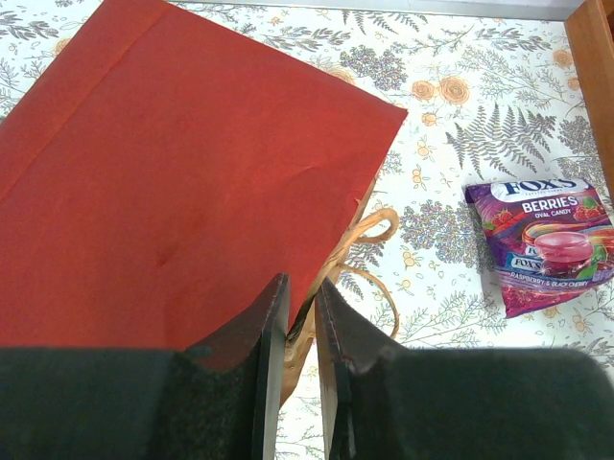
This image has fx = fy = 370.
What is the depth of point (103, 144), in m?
0.24
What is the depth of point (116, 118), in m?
0.25
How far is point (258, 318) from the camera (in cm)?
9.6
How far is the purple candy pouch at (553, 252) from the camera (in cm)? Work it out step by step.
True size ≈ 12.7 cm
Edge pixels: (529, 181), (569, 299)
Size in the image = √((569 − 529)² + (299 − 181)²) = 125 px
Depth = focal length × true size ÷ size in the image = 370 × 12.7 ÷ 125 = 37.6 cm
